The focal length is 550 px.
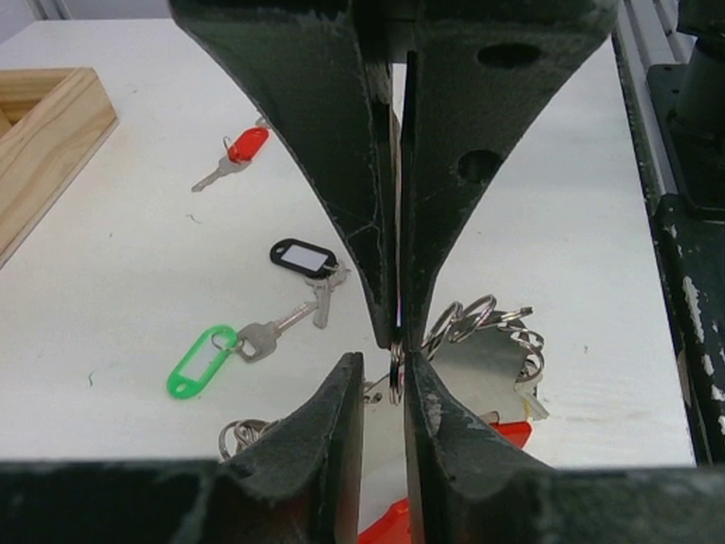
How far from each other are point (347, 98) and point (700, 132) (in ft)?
1.25

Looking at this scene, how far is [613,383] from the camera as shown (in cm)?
26.1

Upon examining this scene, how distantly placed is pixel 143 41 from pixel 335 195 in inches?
25.06

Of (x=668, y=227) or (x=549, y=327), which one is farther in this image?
(x=668, y=227)

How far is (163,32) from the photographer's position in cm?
65.2

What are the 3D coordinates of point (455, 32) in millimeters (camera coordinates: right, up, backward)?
(10, 26, -60)

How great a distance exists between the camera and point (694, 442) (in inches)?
9.25

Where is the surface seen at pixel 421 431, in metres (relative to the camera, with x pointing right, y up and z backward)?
(0.010, -0.026, -0.088)

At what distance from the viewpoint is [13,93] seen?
0.49 meters

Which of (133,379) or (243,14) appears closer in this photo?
(243,14)

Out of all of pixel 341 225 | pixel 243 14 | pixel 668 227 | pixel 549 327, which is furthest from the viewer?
pixel 668 227

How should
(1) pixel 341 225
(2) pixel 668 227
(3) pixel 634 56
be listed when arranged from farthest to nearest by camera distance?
1. (3) pixel 634 56
2. (2) pixel 668 227
3. (1) pixel 341 225

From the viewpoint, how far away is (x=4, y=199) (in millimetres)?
385

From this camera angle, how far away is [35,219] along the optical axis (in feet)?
1.34

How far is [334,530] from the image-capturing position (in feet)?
0.23

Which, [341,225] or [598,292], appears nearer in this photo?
[341,225]

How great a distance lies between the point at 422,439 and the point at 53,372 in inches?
11.38

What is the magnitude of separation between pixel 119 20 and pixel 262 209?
46.7 centimetres

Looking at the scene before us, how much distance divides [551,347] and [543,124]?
8.74 inches

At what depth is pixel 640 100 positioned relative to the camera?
43.3cm

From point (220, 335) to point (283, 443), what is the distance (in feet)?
0.78

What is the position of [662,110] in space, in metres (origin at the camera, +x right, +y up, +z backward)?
(0.230, 0.125, -0.409)

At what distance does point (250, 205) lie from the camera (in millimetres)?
398
